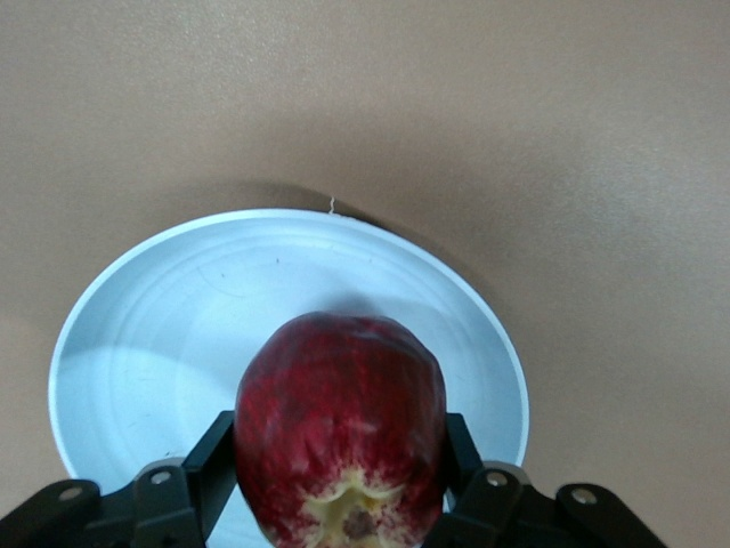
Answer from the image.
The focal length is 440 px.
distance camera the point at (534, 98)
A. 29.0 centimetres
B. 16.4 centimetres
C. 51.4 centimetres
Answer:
B. 16.4 centimetres
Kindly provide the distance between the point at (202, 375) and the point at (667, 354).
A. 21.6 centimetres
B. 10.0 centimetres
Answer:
A. 21.6 centimetres
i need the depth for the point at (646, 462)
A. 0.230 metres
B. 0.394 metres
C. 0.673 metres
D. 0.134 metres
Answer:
A. 0.230 metres
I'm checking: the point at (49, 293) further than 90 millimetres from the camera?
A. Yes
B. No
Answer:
A. Yes
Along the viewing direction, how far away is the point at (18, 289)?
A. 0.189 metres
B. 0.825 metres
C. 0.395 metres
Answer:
A. 0.189 metres
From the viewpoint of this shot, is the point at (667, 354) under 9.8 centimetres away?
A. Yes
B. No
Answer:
B. No
